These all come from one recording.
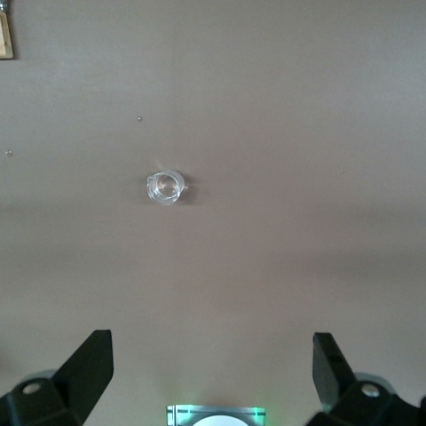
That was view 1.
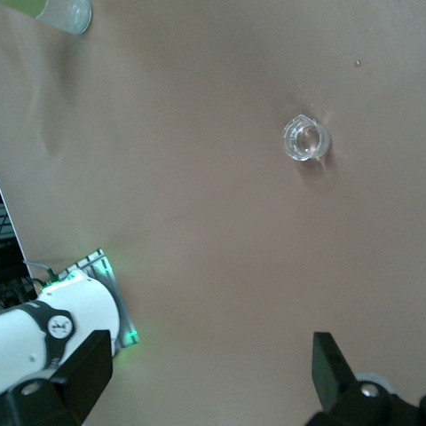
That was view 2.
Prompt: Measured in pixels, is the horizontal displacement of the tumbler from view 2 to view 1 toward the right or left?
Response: left

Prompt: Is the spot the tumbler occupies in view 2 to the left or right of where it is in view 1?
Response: right

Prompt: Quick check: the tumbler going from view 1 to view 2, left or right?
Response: right

